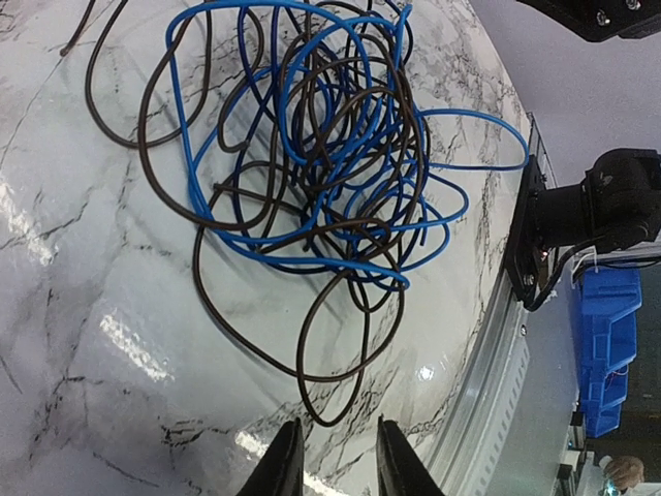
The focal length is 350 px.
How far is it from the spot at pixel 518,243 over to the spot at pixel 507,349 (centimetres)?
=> 9.3
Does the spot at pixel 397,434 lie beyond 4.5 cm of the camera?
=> yep
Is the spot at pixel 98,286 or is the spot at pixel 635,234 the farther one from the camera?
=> spot at pixel 635,234
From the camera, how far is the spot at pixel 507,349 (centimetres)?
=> 25.7
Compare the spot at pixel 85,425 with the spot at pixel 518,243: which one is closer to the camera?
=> spot at pixel 85,425
